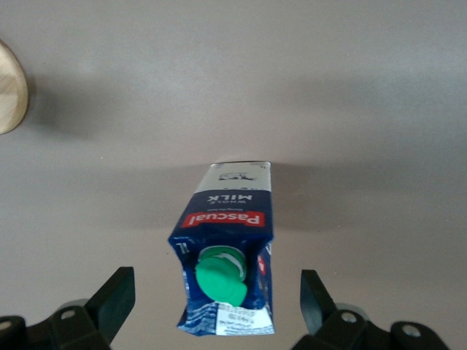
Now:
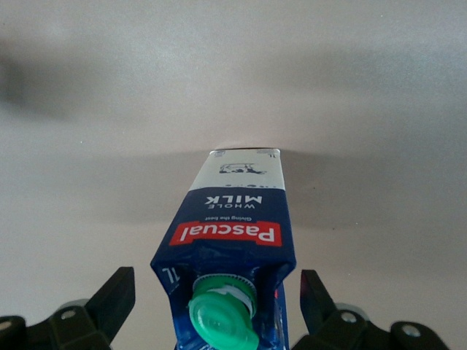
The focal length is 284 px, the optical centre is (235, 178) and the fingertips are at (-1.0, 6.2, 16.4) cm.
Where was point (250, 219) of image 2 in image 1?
[242, 209]
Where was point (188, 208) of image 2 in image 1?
[194, 204]
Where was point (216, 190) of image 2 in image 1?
[216, 192]
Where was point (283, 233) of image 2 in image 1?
[266, 219]
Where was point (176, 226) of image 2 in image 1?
[186, 216]
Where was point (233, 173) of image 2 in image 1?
[230, 179]
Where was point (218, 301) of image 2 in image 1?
[217, 263]
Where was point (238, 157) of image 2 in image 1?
[234, 168]
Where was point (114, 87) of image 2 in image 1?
[131, 112]
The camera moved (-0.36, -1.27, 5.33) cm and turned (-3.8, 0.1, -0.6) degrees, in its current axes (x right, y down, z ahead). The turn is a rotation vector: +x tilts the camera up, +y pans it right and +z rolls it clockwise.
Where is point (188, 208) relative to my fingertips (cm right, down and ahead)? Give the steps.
Match in image 1: (194, 204)
Lens distortion: small
With the camera's turn undone = (194, 204) rotated by (3.8, -0.1, 0.6) degrees = (193, 185)
Parallax in y = 185 - 208 = -23 px
Pixels from centre = 185 - 178 = 7 px
Depth = (focal length · move down - pixels from centre · move ahead) / parallax = (284 · (-1.27) - 7 · 5.33) / (-23) = (-360.68 - 37.31) / (-23) = -397.99 / (-23) = 17.3 cm
Right of the camera = (x - centre x) · depth / focal length = (188 - 235) · 17.3 / 284 = -2.9 cm
Down from the camera = (y - centre y) · depth / focal length = (208 - 178) · 17.3 / 284 = 1.8 cm
From the fingertips = (right, down, depth) - fingertips = (-2.9, 1.8, 17.3) - (-1.0, 6.2, 16.4) = (-1.9, -4.4, 0.9) cm
Between the fingers? no
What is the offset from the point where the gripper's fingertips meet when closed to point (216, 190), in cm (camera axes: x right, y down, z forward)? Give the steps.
Match in image 1: (216, 192)
Lens distortion: small
With the camera's turn undone = (216, 192) rotated by (3.8, -0.1, 0.6) degrees = (215, 173)
Parallax in y = 173 - 190 = -17 px
Pixels from centre = 173 - 178 = -5 px
Depth = (focal length · move down - pixels from centre · move ahead) / parallax = (284 · (-1.27) - (-5) · 5.33) / (-17) = (-360.68 - (-26.65)) / (-17) = -334.03 / (-17) = 19.6 cm
Right of the camera = (x - centre x) · depth / focal length = (216 - 235) · 19.6 / 284 = -1.3 cm
Down from the camera = (y - centre y) · depth / focal length = (190 - 178) · 19.6 / 284 = 0.8 cm
From the fingertips = (right, down, depth) - fingertips = (-1.3, 0.8, 19.6) - (-1.0, 6.2, 16.4) = (-0.3, -5.4, 3.2) cm
Between the fingers? no
